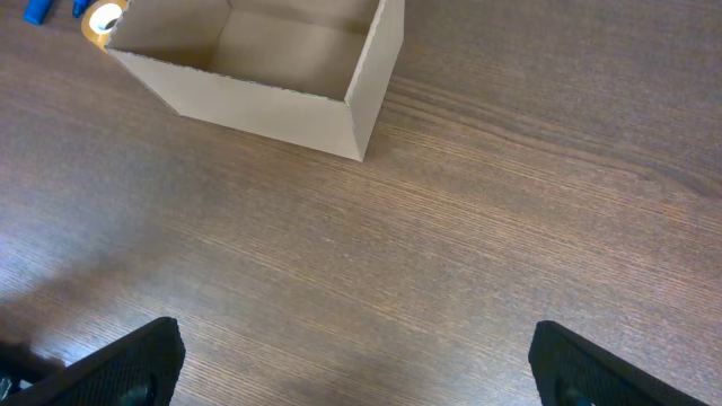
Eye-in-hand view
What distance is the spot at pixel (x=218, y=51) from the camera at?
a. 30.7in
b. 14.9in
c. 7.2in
b
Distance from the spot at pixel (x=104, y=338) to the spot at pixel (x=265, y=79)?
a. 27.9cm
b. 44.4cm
a
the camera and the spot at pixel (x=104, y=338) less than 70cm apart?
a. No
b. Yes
b
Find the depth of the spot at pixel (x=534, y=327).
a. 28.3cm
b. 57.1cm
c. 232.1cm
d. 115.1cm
a
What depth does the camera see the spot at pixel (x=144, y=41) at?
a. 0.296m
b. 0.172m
a
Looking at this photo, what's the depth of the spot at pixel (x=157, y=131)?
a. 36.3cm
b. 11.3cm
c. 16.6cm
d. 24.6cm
a
